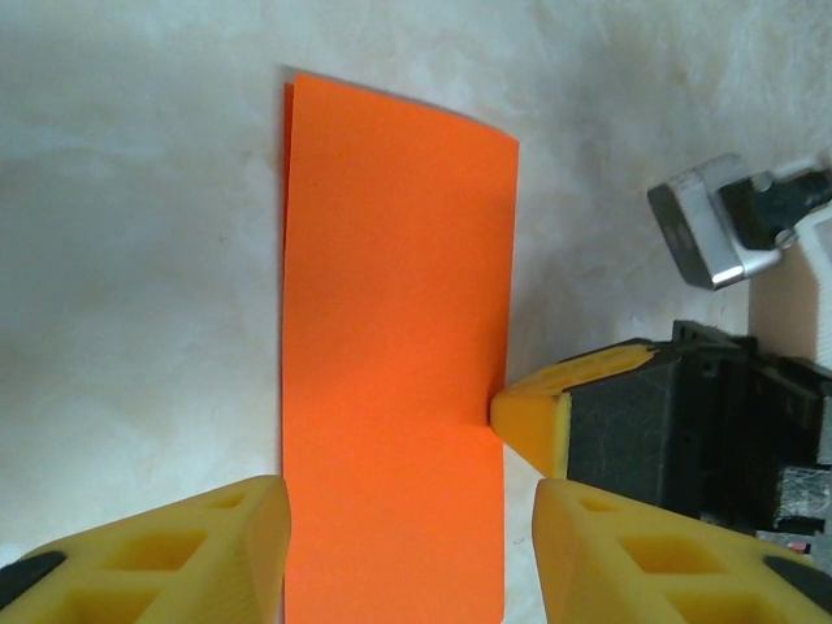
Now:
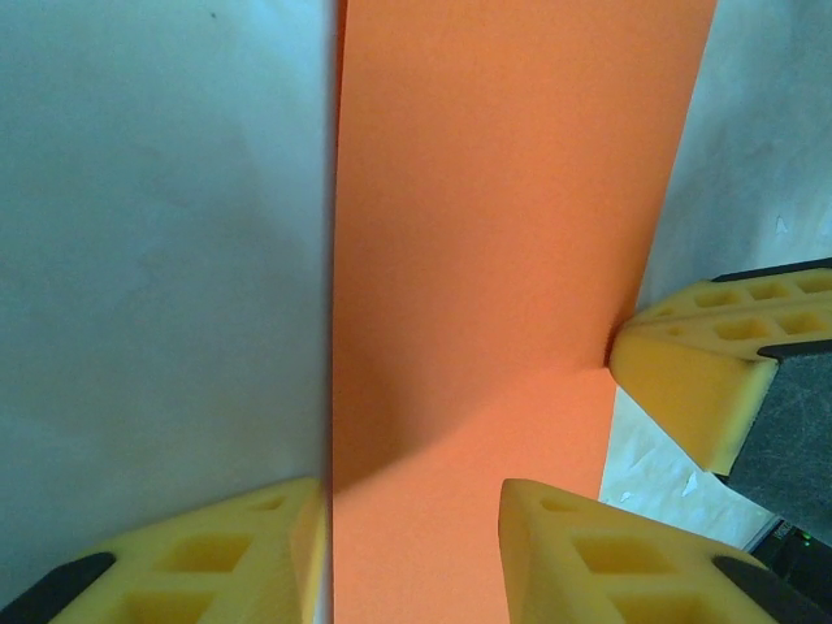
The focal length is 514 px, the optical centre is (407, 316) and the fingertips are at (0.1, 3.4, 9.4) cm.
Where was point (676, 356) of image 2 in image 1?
[521, 405]
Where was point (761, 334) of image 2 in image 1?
[568, 382]
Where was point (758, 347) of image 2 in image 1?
[563, 388]
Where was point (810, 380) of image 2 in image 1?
[591, 402]
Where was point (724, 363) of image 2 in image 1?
[544, 401]
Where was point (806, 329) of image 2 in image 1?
[593, 376]
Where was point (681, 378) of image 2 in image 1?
[526, 420]
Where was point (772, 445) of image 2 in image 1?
[585, 454]
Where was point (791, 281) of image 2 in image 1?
[598, 355]
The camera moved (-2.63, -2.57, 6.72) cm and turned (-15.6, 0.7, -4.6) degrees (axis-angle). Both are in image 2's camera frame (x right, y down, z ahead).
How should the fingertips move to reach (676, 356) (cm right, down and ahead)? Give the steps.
In image 1: (521, 405)
Lens distortion: small
Without the rotation = (521, 405) rotated by (15.6, -0.7, 4.6) degrees = (511, 273)
Parallax in x = 511 − 676 = -165 px
Pixels from centre = 511 − 407 = 104 px
Depth = (focal length × move right − pixels from centre × move ahead) / parallax = (514 × (-2.63) − 104 × 6.72) / (-165) = (-1351.82 − 698.88) / (-165) = -2050.7 / (-165) = 12.4 cm
Right of the camera = (x − centre x) × depth / focal length = (676 − 407) × 12.4 / 514 = 6.5 cm
Down from the camera = (y − centre y) × depth / focal length = (356 − 316) × 12.4 / 514 = 1.0 cm
Offset = (right, down, depth) − fingertips = (6.5, 1.0, 12.4) − (0.1, 3.4, 9.4) = (6.4, -2.4, 3.0) cm
Between the fingers? no
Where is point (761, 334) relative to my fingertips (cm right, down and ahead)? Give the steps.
In image 1: (568, 382)
Lens distortion: small
Without the rotation = (568, 382) rotated by (15.6, -0.7, 4.6) degrees = (561, 254)
Parallax in x = 561 − 761 = -200 px
Pixels from centre = 561 − 407 = 154 px
Depth = (focal length × move right − pixels from centre × move ahead) / parallax = (514 × (-2.63) − 154 × 6.72) / (-200) = (-1351.82 − 1034.88) / (-200) = -2386.7 / (-200) = 11.9 cm
Right of the camera = (x − centre x) × depth / focal length = (761 − 407) × 11.9 / 514 = 8.2 cm
Down from the camera = (y − centre y) × depth / focal length = (334 − 316) × 11.9 / 514 = 0.4 cm
Offset = (right, down, depth) − fingertips = (8.2, 0.4, 11.9) − (0.1, 3.4, 9.4) = (8.1, -3.0, 2.5) cm
Between the fingers? no
